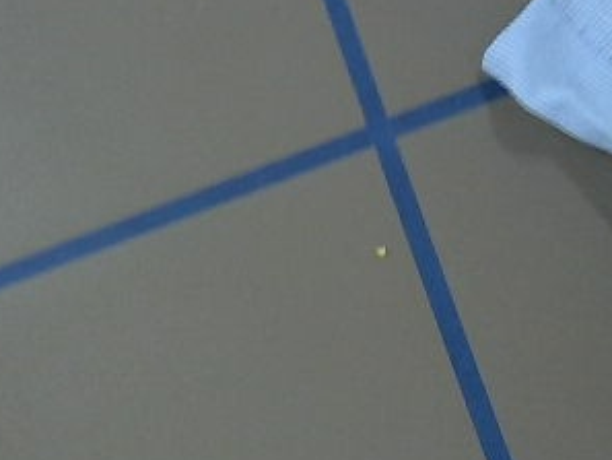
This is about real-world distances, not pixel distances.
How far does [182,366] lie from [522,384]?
147mm

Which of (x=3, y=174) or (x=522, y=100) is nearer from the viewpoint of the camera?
(x=522, y=100)

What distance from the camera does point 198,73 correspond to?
44.7cm

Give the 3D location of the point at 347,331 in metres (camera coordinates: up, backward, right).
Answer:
(-0.044, -0.417, 0.018)

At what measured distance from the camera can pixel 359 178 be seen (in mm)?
426

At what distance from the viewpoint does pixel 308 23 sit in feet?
1.446

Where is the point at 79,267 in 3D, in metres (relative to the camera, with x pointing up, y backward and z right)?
(-0.017, -0.444, -0.102)

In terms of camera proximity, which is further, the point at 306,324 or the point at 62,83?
the point at 62,83

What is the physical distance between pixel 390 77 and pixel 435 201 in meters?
0.061

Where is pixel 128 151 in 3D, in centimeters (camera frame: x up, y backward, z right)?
(3.6, -44.8, -8.2)

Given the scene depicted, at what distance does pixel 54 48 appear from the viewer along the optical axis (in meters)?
0.463

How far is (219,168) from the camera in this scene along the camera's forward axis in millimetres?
438

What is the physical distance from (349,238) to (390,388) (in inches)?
2.64

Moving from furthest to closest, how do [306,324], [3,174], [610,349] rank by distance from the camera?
[3,174] → [306,324] → [610,349]

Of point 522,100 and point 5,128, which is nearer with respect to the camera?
point 522,100

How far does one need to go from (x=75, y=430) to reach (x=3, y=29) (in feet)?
0.634

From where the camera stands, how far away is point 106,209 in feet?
1.462

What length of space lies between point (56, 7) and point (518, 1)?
22.0 centimetres

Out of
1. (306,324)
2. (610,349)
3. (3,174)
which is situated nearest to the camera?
(610,349)

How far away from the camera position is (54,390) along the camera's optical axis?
0.437 meters

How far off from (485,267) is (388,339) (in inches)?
2.04

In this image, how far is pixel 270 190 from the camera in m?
0.432

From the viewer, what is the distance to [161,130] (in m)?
0.446
